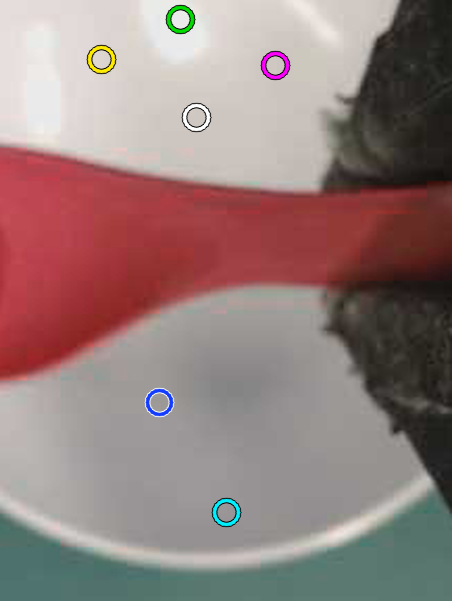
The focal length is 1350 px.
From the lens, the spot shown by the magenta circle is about 301 mm away.
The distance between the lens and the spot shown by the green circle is 302 mm.
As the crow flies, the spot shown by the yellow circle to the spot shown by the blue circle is 78 mm.
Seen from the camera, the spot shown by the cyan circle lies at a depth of 274 mm.
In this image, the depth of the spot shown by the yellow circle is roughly 307 mm.
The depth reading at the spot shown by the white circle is 309 mm.
